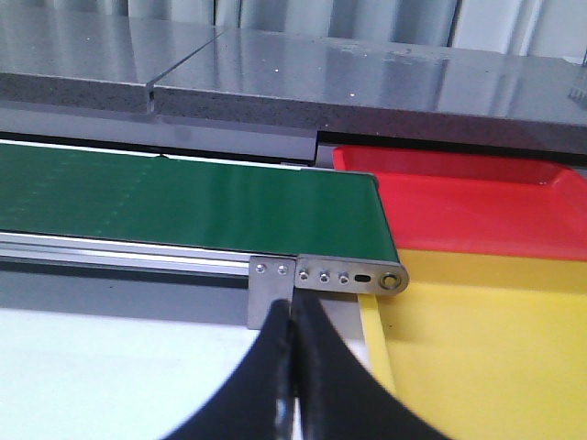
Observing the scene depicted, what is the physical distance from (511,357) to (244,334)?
7.97 inches

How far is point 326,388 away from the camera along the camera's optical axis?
0.074 metres

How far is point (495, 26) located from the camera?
1.111 metres

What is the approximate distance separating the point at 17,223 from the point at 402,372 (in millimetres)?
299

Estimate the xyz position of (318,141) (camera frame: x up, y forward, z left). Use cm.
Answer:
(9.5, 61.8, -3.1)

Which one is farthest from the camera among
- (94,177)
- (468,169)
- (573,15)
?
(573,15)

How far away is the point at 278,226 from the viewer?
1.164ft

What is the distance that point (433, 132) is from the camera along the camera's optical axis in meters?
0.582

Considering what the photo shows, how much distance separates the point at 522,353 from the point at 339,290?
15.0 cm

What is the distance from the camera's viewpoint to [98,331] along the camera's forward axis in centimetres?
34.0

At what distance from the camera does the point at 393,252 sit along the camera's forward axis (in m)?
0.333

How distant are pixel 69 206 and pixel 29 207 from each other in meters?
0.028

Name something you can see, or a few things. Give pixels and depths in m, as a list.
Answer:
- green conveyor [183,206]: 0.371 m

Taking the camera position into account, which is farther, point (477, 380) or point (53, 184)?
point (53, 184)

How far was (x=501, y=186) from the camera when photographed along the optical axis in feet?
2.002

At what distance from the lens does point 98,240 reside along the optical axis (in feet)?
1.060

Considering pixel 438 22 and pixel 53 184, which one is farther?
pixel 438 22

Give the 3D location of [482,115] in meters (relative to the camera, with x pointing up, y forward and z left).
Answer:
(0.122, 0.576, -0.237)
